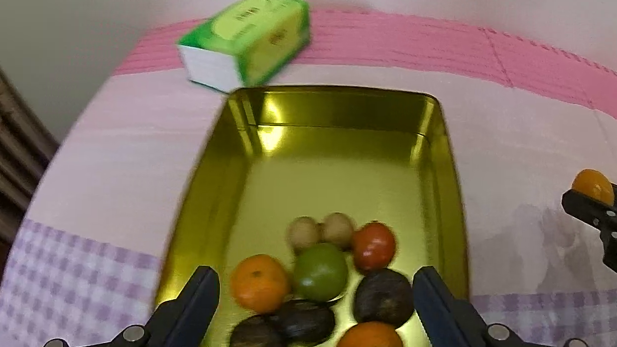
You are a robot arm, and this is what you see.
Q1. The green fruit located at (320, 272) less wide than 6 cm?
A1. Yep.

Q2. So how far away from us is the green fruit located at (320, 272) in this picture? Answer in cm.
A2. About 17.7 cm.

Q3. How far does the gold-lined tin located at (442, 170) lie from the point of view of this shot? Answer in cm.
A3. About 21.5 cm.

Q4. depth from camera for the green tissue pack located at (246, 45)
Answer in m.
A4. About 0.270 m.

